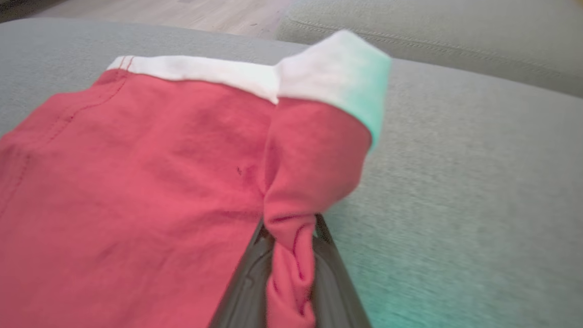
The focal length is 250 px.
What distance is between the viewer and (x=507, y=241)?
114 mm

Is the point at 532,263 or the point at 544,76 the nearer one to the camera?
the point at 532,263

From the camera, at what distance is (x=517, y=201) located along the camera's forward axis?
0.130m

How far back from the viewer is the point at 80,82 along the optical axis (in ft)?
0.681

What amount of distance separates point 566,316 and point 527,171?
82 mm

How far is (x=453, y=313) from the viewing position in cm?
9.4

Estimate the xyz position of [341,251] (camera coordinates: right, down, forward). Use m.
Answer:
(0.022, 0.039, 0.109)

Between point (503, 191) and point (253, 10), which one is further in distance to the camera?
point (253, 10)

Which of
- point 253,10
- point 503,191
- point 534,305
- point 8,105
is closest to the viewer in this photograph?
point 534,305

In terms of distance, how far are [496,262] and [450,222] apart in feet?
0.080

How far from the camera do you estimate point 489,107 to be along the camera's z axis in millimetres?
197

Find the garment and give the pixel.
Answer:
(139, 187)

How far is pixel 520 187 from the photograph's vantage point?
0.137 m

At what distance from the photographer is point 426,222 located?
0.120 m

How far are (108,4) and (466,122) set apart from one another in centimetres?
200.7

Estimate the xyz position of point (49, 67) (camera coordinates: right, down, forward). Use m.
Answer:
(-0.227, -0.091, 0.231)

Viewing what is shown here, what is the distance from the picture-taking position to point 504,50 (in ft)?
1.170

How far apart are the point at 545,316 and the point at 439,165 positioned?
8.3 cm
